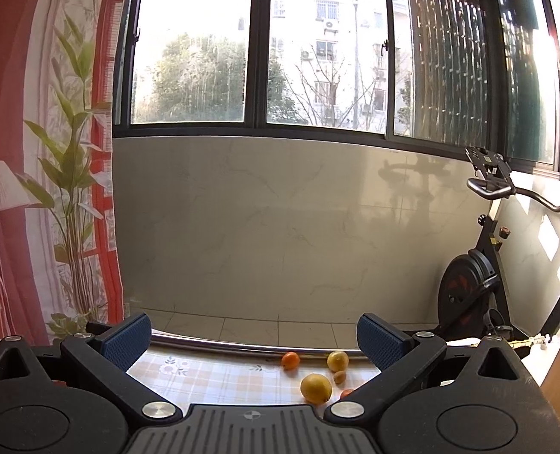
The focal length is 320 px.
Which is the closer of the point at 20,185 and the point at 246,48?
the point at 20,185

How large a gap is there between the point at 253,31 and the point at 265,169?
2.618 feet

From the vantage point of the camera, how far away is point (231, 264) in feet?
5.410

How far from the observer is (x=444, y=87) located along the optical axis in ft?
5.371

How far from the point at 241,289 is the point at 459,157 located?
1.414 meters

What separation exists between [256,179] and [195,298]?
2.415 feet

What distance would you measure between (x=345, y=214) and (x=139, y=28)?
62.95 inches

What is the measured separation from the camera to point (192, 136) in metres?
1.501

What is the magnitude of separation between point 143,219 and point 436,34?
2.079 metres

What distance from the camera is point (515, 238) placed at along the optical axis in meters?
1.303

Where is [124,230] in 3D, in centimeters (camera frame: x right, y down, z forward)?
(-84.5, 1.6, 160.4)

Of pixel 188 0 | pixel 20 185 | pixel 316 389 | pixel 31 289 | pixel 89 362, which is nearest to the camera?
pixel 89 362

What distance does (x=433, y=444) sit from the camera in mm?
45

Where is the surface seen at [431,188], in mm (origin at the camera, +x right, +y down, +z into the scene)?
(805, -206, 1561)

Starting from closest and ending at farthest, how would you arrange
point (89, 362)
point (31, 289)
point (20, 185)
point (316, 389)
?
point (89, 362)
point (316, 389)
point (20, 185)
point (31, 289)

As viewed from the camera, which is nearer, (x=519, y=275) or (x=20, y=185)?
(x=20, y=185)

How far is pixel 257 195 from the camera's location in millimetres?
1568

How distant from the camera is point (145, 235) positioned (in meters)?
1.613

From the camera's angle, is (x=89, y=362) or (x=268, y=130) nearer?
(x=89, y=362)

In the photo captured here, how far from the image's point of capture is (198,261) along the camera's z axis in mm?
1645

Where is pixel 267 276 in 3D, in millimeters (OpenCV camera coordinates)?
(-66, 257, 1664)

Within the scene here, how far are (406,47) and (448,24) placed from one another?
1.406 ft

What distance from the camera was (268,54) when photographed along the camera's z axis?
1.548 meters
